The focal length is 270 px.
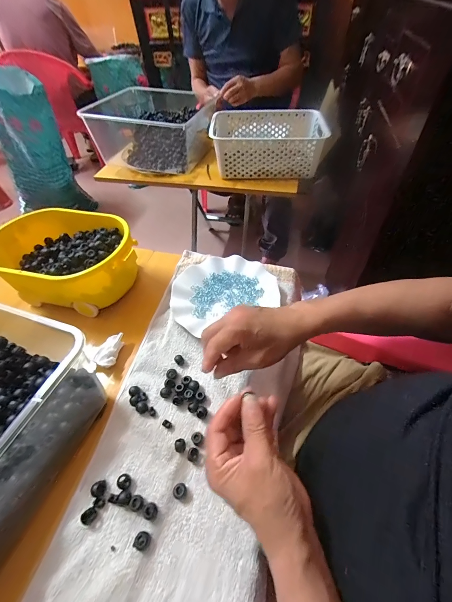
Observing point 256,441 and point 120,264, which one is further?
point 120,264

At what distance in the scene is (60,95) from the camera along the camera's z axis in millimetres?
1617

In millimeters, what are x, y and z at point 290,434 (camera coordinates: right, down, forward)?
(93, 192, 387)

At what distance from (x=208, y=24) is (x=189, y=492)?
56.11 inches

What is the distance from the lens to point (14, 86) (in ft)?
4.200

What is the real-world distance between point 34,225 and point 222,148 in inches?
18.54

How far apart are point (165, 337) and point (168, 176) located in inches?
21.50

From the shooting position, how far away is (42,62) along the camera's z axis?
56.36 inches

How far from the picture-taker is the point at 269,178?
0.774 meters

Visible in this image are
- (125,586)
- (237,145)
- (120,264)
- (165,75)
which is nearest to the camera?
(125,586)

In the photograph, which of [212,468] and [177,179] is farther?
[177,179]

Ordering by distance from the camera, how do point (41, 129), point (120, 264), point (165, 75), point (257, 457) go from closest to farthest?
point (257, 457) → point (120, 264) → point (41, 129) → point (165, 75)

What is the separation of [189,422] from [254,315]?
0.566 ft

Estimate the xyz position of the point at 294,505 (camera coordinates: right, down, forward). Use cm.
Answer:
(6.0, 17.8, 23.3)

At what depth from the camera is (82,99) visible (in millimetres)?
1578

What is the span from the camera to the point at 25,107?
113.3 centimetres

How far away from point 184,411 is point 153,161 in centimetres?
73.4

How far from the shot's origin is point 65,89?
1570 mm

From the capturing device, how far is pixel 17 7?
4.250ft

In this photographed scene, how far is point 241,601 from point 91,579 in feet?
0.487

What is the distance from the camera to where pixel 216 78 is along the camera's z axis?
3.956ft

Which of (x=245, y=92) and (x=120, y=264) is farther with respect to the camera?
(x=245, y=92)

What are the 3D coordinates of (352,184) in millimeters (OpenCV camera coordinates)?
(366, -335, 770)
